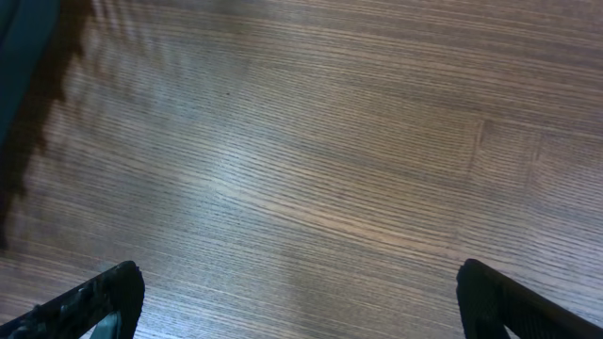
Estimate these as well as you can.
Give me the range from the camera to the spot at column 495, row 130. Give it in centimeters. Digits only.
19.8
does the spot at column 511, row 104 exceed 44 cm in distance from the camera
No
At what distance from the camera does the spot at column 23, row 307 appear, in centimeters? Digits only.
20.9
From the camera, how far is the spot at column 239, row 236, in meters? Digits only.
0.203
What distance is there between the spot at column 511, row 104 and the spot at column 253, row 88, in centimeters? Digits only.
17.3
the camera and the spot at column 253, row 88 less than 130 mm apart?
No
